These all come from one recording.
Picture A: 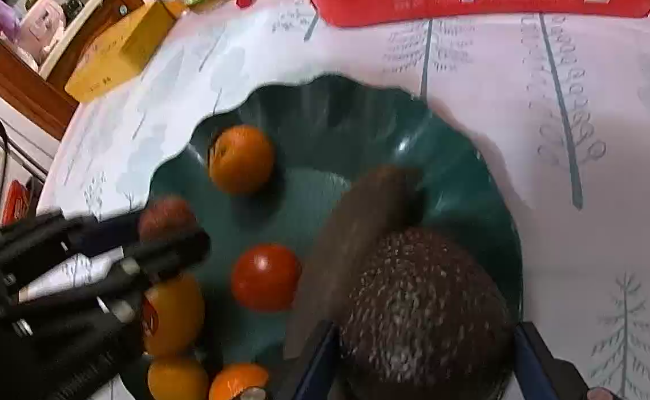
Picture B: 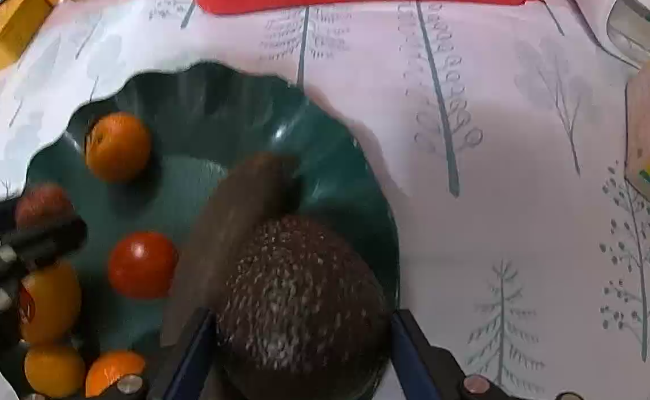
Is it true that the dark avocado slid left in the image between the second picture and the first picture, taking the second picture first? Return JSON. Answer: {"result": "no"}
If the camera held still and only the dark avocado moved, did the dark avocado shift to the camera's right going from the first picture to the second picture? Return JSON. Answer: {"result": "no"}
